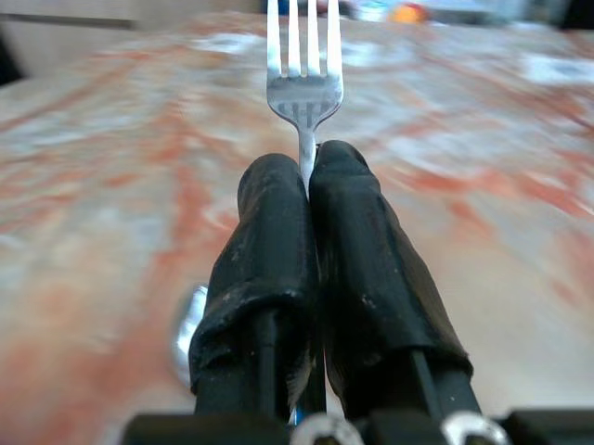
Pixel (101, 244) is it farther from camera than pixel (324, 83)? Write 1 for yes and 0 for no.
1
Which is at a greater distance from the camera, pixel (534, 340) or pixel (554, 200)?
pixel (554, 200)
Given pixel (161, 30) and pixel (88, 179), return the one farther from the camera.
pixel (161, 30)
How far away from the viewer does pixel (511, 173) sit, in inches? Leave out the unit.
11.7
